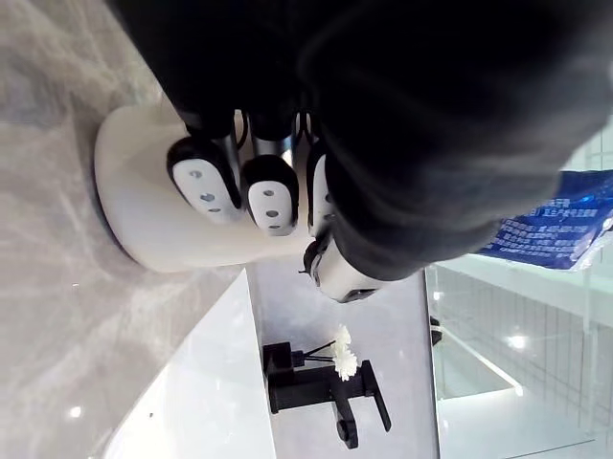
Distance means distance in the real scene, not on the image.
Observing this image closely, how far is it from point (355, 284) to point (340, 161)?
0.05 metres

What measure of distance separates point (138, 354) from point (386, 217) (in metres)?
0.14

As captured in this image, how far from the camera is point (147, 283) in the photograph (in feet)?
0.52

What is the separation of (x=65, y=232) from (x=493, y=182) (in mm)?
138

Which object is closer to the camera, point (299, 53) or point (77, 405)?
point (299, 53)

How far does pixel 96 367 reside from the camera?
118 mm

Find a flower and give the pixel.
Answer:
(345, 361)

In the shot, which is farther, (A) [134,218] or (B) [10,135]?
(A) [134,218]

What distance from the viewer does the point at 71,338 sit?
107 millimetres

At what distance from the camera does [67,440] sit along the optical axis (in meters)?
0.10

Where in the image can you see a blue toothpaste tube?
(556,234)

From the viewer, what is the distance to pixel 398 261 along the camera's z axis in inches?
3.04

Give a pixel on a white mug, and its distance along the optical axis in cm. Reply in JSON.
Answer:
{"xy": [152, 224], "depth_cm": 13.2}

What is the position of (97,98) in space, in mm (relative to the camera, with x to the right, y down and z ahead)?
(-98, -64, 131)

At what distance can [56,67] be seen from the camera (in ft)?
0.36

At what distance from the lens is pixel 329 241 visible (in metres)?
0.10

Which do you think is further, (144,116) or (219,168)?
(144,116)

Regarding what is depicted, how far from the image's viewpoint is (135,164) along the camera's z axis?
12.7 centimetres

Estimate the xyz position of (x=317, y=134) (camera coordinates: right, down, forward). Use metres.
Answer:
(0.001, -0.033, 0.090)

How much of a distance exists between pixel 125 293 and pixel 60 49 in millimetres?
104
